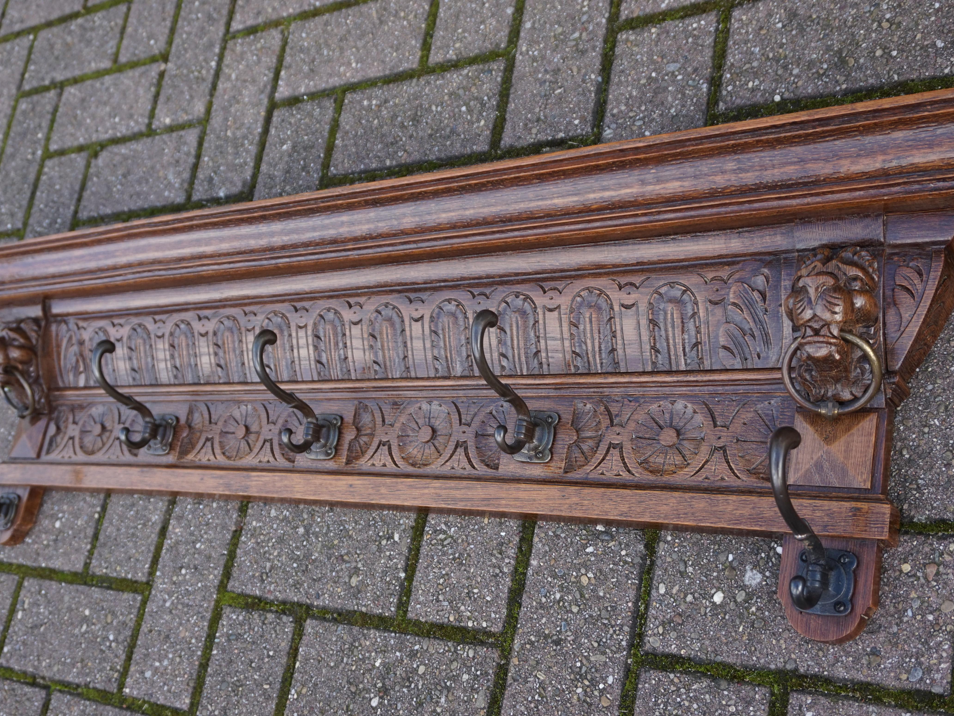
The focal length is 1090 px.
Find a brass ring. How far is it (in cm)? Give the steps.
Position in the image: (831, 404)
Edges: (784, 387), (883, 371)
Size in pixels = sqrt((883 - 784)^2 + (387 - 371)^2) = 100 px
Physical size ≈ 6.2 cm
Distance = focal length * physical size / size in pixels = 1090 * 6.2 / 100 = 67.6 cm
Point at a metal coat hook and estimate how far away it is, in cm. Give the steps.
Position in the image: (816, 556)
Edges: (772, 434), (835, 614)
Size in pixels = sqrt((835 - 772)^2 + (614 - 434)^2) = 191 px
Physical size ≈ 12.1 cm
Distance = focal length * physical size / size in pixels = 1090 * 12.1 / 191 = 69.1 cm
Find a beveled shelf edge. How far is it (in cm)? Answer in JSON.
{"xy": [481, 498], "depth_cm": 80.8}
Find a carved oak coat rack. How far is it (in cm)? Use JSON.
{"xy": [577, 329], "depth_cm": 78.7}
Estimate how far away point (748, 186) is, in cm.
69.1
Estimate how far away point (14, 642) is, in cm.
105.8
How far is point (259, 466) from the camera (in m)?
0.93
